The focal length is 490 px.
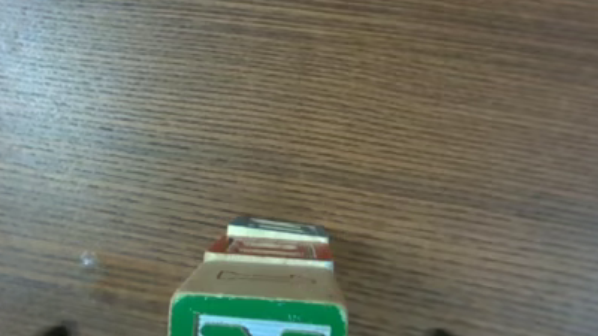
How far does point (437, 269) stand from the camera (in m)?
0.173

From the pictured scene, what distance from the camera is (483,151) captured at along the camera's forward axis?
175mm

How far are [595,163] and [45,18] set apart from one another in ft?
0.668

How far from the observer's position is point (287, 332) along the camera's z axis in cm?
8.3

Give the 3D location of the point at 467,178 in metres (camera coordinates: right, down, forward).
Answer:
(0.057, 0.004, 0.174)

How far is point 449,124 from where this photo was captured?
175 mm

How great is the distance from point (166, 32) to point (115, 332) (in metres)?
0.112

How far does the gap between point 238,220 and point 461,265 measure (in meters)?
0.079

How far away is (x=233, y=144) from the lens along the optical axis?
0.173m

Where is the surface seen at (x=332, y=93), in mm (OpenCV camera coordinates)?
(11, -26, 175)

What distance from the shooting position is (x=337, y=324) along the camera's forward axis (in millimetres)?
84

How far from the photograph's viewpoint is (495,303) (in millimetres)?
173

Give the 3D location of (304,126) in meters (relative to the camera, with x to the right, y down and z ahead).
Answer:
(0.001, -0.015, 0.174)

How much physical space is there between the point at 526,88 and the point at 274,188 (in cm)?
9.4

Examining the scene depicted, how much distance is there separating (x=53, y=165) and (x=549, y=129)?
177mm

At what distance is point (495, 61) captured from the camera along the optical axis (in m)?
0.176

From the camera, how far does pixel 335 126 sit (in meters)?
0.174

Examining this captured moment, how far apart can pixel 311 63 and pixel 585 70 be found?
0.093m
